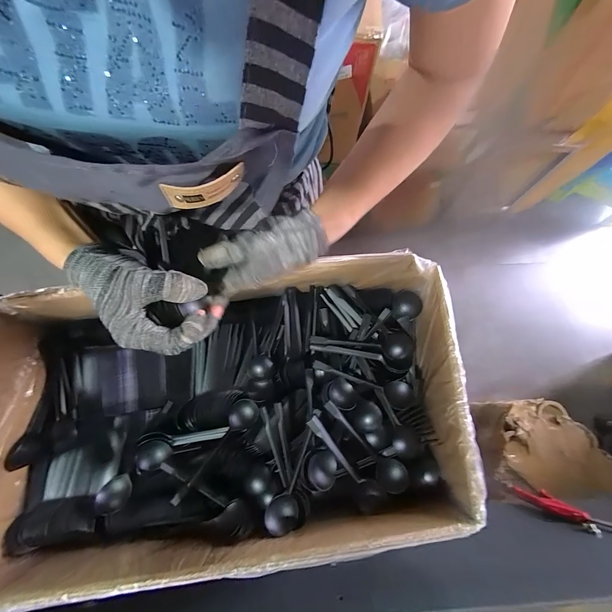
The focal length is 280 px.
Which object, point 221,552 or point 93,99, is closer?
point 93,99

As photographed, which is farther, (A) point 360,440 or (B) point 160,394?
(B) point 160,394

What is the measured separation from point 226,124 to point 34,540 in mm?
499

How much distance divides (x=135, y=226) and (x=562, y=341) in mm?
1925

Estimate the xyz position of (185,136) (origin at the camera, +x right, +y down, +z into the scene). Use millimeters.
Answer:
(-72, -101, 168)

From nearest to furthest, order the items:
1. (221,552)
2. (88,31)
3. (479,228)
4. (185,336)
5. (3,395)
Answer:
(88,31), (185,336), (221,552), (3,395), (479,228)

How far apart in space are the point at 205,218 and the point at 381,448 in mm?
346

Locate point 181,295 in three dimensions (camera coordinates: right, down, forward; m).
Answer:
(-0.108, -0.009, 0.247)

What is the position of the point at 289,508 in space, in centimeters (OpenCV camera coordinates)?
(-2.0, 23.6, 33.0)

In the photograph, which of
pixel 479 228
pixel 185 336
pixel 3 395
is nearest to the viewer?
pixel 185 336

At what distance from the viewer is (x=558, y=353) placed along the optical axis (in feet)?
4.623

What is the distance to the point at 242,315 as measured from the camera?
0.424 m

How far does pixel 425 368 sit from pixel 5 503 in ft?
1.837

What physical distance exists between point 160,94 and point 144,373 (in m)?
0.381

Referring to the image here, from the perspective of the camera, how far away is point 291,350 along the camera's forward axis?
40.5 centimetres

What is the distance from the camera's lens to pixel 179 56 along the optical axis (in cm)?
14.2

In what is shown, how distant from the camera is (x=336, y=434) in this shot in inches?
14.03

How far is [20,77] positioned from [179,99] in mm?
79

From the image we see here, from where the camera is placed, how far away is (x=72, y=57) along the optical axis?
0.144 meters

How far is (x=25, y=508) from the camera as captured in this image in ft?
1.182

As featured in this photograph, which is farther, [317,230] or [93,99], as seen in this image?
[317,230]

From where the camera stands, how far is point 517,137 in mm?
1143

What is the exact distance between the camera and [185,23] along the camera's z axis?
5.41 inches
